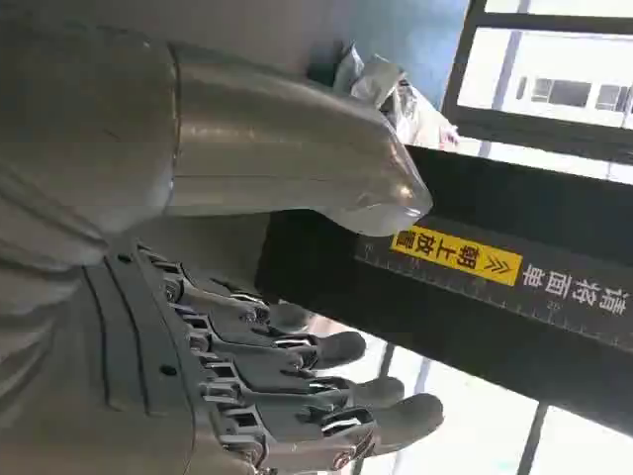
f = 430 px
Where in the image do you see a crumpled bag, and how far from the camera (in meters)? (387, 83), 0.42 m
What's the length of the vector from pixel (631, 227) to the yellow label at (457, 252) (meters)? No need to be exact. 0.11
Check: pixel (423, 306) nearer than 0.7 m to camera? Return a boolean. True
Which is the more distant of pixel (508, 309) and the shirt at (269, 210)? Shirt not found
